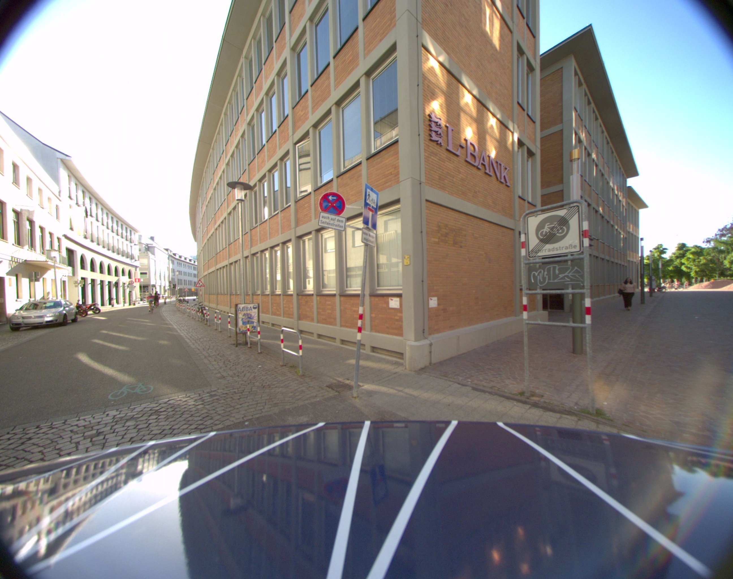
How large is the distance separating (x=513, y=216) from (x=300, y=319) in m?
7.88

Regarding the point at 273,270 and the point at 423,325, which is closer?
the point at 423,325

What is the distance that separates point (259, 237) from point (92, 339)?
23.3 feet

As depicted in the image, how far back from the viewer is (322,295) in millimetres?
7893

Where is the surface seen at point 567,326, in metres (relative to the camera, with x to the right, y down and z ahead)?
(7.57, 1.30, 9.75)

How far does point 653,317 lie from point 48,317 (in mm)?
28787

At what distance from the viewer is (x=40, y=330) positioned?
1272 centimetres

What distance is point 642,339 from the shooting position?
7.41m

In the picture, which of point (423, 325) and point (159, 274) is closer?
point (423, 325)

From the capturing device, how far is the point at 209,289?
973 inches

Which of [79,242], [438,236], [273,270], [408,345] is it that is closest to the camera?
[408,345]

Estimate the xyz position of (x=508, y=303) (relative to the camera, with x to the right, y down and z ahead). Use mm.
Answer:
(4505, 344, 8244)

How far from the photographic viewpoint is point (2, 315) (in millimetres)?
14868

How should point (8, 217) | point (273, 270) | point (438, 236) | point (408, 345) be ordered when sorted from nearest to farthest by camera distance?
1. point (408, 345)
2. point (438, 236)
3. point (273, 270)
4. point (8, 217)

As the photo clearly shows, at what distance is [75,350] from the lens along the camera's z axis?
7.80 m

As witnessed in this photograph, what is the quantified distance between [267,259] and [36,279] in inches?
674

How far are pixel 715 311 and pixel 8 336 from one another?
32730 mm

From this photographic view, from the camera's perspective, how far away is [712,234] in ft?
241

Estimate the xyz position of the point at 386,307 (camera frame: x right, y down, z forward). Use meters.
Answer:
(0.40, 0.34, 5.63)

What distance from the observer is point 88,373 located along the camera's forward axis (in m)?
5.48

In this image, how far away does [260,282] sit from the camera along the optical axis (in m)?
11.8

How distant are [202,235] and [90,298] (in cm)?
1918

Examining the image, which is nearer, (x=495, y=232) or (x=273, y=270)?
(x=495, y=232)
